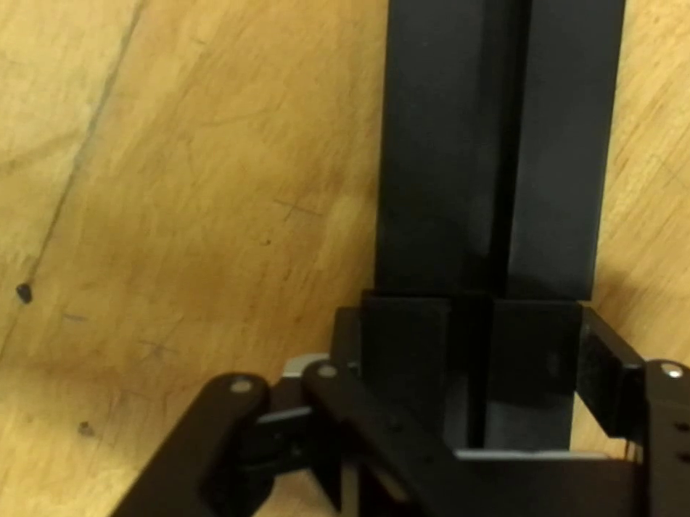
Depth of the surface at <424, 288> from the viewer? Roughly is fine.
15 cm
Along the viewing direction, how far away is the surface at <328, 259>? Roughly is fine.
17 cm
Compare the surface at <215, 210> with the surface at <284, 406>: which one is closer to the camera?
The surface at <284, 406>
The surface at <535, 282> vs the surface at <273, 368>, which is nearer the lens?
The surface at <535, 282>
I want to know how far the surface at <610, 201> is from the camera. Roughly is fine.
16 cm
